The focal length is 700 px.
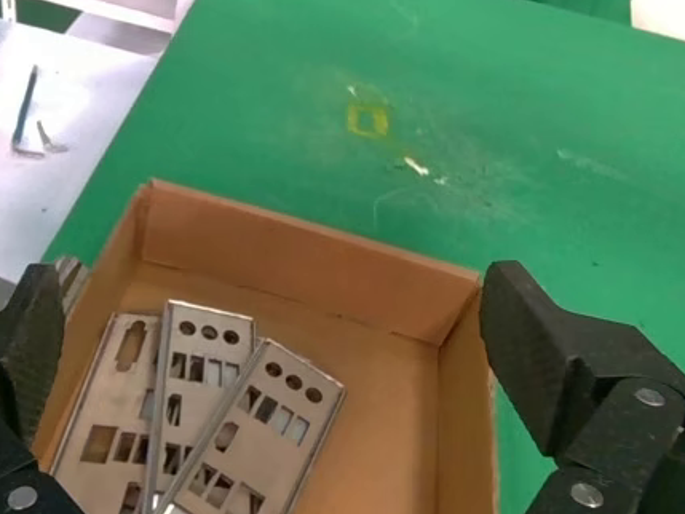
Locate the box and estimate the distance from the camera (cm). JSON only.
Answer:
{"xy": [294, 249], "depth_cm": 35.4}

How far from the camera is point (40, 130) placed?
583 mm

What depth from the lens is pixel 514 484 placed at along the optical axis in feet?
1.14

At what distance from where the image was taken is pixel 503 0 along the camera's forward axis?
28.79 inches

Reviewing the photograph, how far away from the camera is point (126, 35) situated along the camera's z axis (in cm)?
162.9

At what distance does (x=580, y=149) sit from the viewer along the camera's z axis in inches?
22.38

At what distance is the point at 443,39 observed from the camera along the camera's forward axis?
2.103 feet

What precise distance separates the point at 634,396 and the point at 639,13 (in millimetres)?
1873

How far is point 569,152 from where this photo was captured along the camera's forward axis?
0.56m

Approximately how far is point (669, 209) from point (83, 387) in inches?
17.05

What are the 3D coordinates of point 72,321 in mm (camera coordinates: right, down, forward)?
(-113, 27, 279)

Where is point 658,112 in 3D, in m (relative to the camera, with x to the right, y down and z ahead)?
(0.266, -0.125, 0.645)

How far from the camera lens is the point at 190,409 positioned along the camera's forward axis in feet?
0.97

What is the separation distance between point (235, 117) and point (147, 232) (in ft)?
0.52

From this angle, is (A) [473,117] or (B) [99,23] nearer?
(A) [473,117]

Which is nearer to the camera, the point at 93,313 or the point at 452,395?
the point at 93,313

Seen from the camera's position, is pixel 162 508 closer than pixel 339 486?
Yes

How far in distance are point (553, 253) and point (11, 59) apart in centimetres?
52.4
